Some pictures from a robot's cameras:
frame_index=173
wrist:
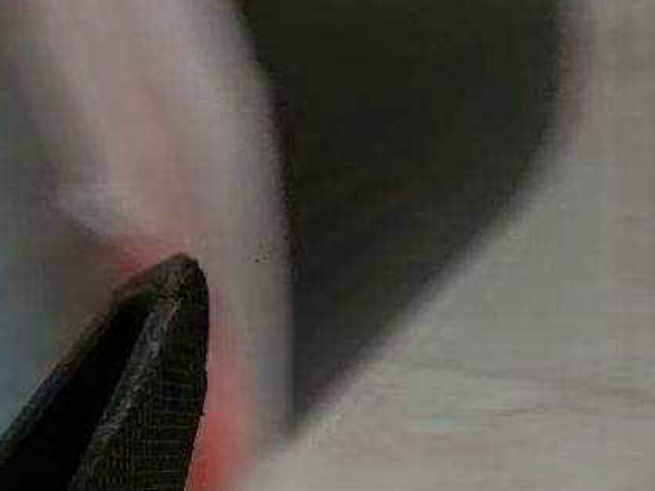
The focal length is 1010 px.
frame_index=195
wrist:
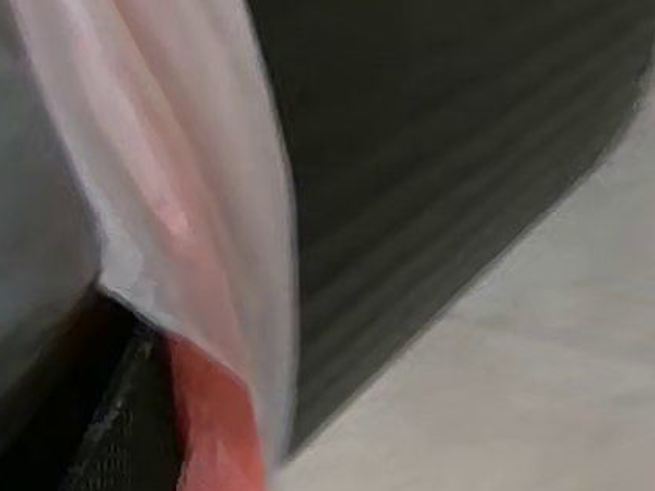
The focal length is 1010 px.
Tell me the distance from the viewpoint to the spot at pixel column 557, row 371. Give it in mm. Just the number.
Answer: 363
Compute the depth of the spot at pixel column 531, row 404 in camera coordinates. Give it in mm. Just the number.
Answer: 377
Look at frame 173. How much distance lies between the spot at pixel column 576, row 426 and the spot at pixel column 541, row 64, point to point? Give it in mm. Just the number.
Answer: 145
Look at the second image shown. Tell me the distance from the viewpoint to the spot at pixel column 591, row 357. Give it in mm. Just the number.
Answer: 351
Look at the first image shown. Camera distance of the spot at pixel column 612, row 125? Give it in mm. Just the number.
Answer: 333
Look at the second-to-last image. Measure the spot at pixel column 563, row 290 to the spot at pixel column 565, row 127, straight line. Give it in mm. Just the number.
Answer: 64
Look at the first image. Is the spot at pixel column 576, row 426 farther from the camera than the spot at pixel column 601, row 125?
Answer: Yes
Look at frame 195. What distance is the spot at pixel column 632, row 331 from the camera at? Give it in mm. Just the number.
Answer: 336
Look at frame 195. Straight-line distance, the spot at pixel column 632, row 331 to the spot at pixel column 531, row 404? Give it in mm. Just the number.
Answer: 59
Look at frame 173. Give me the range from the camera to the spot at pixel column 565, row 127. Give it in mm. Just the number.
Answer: 343
